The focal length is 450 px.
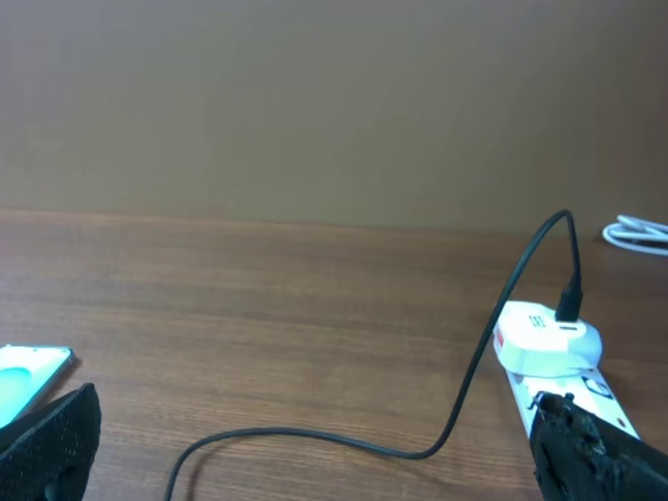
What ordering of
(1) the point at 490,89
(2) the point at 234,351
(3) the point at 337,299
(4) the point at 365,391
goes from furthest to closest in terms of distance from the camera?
(1) the point at 490,89, (3) the point at 337,299, (2) the point at 234,351, (4) the point at 365,391

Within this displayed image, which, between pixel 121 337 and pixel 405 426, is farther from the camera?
pixel 121 337

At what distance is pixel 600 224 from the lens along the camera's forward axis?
62.7 cm

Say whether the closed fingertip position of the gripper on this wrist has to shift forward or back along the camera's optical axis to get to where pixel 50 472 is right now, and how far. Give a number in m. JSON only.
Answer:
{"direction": "back", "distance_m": 0.018}

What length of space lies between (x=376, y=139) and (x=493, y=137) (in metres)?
0.148

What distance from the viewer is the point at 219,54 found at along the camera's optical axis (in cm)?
55.5

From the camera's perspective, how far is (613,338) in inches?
16.74

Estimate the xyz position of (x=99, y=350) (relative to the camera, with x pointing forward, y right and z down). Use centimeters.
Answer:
(38.6, -20.6, 8.7)

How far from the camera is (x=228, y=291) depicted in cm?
47.7

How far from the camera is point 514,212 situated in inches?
24.67

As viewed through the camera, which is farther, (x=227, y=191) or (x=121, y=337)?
(x=227, y=191)

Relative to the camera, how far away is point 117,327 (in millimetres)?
416

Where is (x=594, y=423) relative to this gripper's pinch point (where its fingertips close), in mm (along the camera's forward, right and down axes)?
(-16, 49, -5)

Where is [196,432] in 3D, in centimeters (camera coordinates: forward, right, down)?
(31.2, -9.6, 12.7)

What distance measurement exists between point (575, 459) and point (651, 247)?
0.638 metres

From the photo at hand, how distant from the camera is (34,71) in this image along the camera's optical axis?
1.894 feet

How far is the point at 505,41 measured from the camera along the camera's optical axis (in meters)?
0.531

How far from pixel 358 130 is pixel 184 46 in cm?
24.1

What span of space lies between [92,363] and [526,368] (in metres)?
0.344

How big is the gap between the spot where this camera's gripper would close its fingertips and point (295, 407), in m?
0.257

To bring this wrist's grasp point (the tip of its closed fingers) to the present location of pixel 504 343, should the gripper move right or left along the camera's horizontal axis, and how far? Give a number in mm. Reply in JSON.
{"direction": "right", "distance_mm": 131}

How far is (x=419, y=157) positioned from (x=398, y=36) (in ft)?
0.493

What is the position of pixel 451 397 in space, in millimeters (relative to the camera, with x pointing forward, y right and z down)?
(352, 91, 114)

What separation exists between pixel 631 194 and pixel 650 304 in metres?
0.191

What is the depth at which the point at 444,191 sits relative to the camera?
2.029 feet

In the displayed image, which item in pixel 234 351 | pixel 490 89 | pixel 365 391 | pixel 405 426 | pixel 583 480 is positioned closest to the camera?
pixel 583 480
